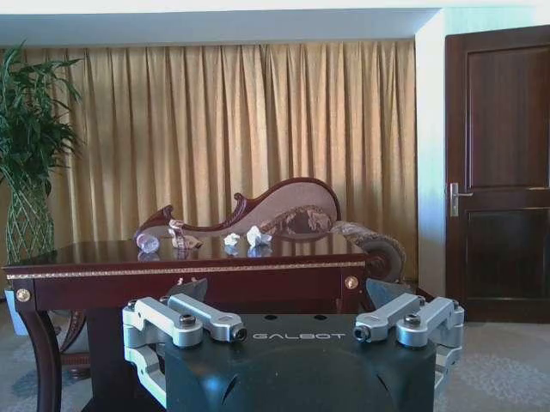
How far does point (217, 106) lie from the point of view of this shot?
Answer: 3.15 m
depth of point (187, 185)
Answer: 3.21 m
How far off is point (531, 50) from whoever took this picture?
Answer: 2.20 m
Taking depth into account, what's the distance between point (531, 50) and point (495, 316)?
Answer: 1.82 m
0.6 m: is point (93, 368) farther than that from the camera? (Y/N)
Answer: Y
